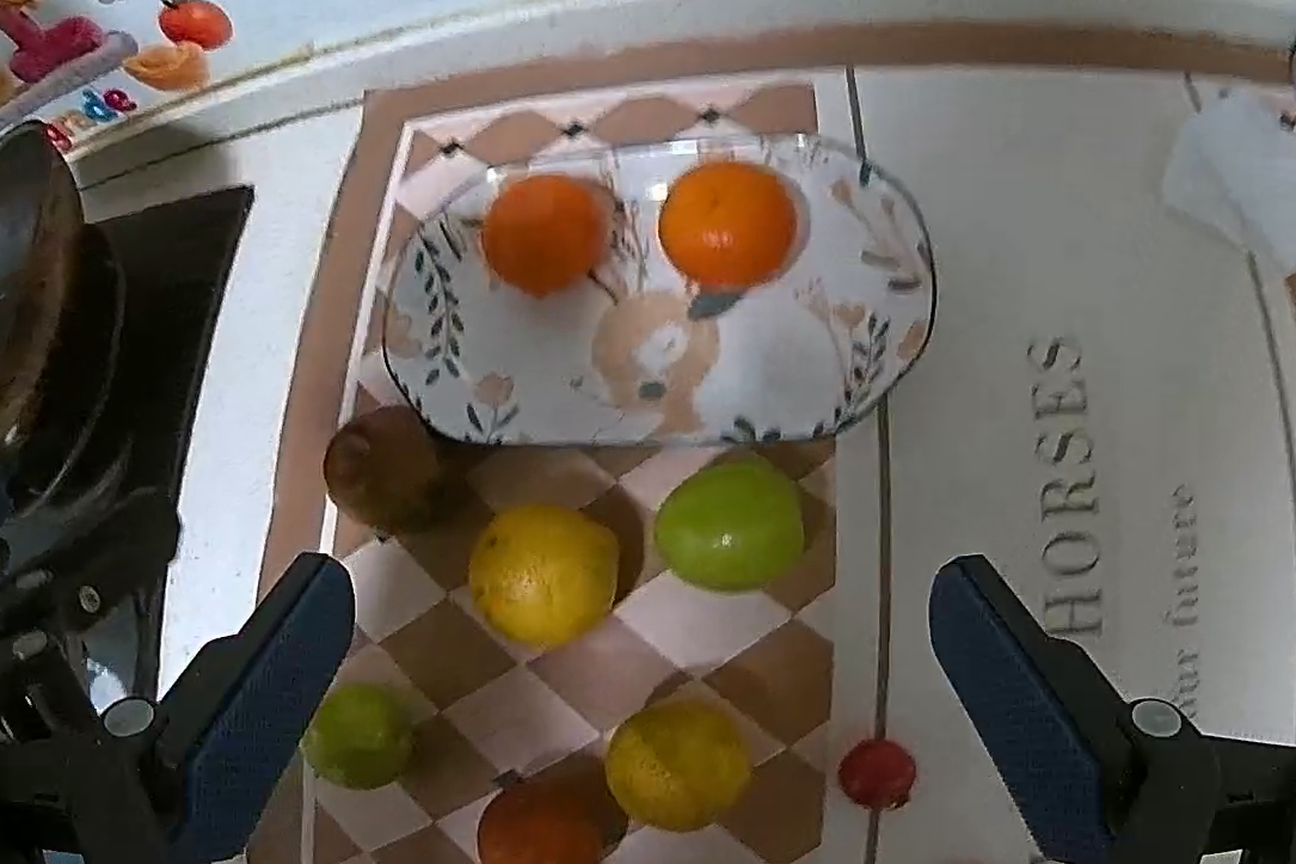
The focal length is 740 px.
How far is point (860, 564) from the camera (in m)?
0.305
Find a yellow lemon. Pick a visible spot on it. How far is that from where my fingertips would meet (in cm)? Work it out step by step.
Where the fingertips would meet: pixel (644, 559), depth ≈ 12.9 cm
Yellow lemon: pixel (540, 564), depth ≈ 28.2 cm
Forward = object depth − fingertip depth = 28.2 − 12.9 = 15.3 cm
Right of the fingertips ≈ -4.0 cm
Down from the fingertips ≈ 4.6 cm
Straight-line distance = √(forward² + right² + down²) = √(15.3² + (-4.0)² + 4.6²) = 16.5 cm
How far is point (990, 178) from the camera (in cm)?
35.3
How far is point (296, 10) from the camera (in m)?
0.420
